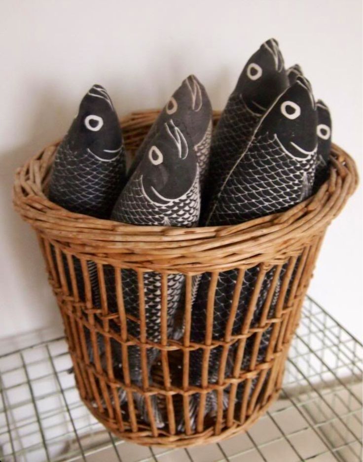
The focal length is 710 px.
<question>Find the depth of the basket base.</question>
<answer>73.0 centimetres</answer>
<question>Please report the distance between the lens and the black fish toy at (256, 197).</question>
<answer>64.1 centimetres</answer>
<question>Need to know how long the woven basket rim is before moving on.</question>
<answer>26.6 centimetres</answer>
<question>I'd like the real length of the black fish toy at (256, 197), please.</question>
<answer>33.4 centimetres</answer>
<question>Could you estimate how far the woven basket rim is from the camera?</question>
<answer>58.3 centimetres</answer>
